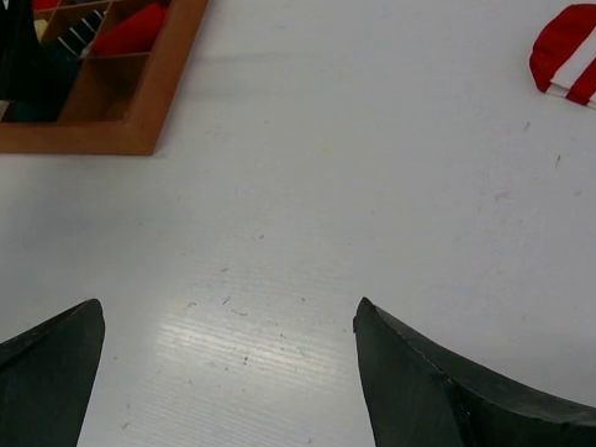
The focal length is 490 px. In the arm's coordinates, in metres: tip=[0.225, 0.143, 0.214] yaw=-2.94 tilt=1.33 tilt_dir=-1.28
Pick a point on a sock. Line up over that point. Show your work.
Sock: pixel (581, 50)
Going straight down, the gripper lands at: (347, 405)
Gap right in the image ≈ 0.200 m
Gap up in the image ≈ 0.247 m
Image right, in the arm's axes = (cos(yaw), sin(yaw)) = (cos(-2.94), sin(-2.94)) = (-0.980, -0.200)
Image up, in the arm's axes = (-sin(yaw), cos(yaw)) = (0.200, -0.980)
Move = gap right × image right + gap up × image up = 0.200 × (-0.980, -0.200) + 0.247 × (0.200, -0.980) = (-0.147, -0.282) m
Target = tip + move = (0.225, 0.143) + (-0.147, -0.282) = (0.078, -0.139) m
Length of the move = √((-0.147)² + (-0.282)²) = 0.318 m
Lined up before the move (within 0.02 m)? 0.318 ≥ 0.02, so no
